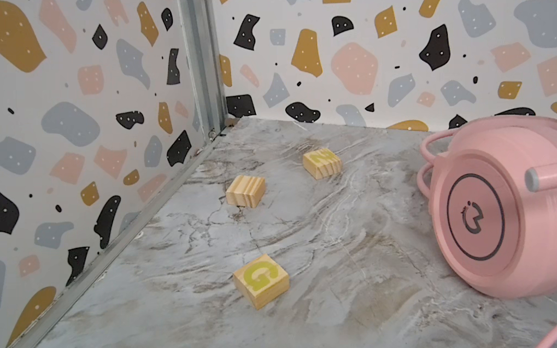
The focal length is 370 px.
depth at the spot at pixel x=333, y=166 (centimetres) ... 38.5
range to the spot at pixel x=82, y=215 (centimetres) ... 36.1
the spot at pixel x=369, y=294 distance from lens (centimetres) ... 25.5
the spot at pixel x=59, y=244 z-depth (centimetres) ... 33.5
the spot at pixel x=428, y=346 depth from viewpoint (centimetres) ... 21.9
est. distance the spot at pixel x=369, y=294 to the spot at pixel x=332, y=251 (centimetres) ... 4.9
